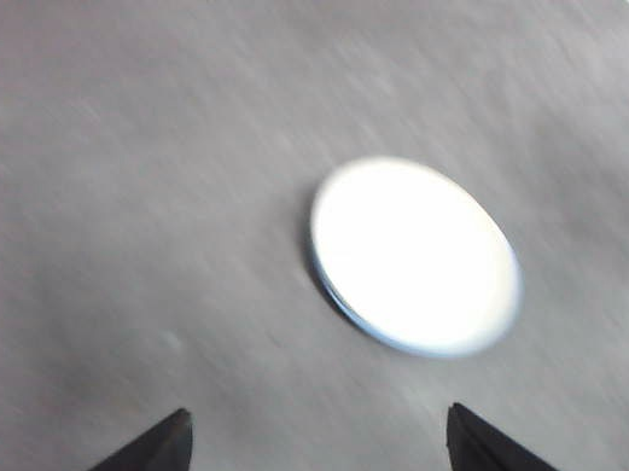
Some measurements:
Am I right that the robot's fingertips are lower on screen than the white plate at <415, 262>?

yes

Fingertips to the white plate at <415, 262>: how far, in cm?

42.1

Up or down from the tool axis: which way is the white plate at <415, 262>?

down

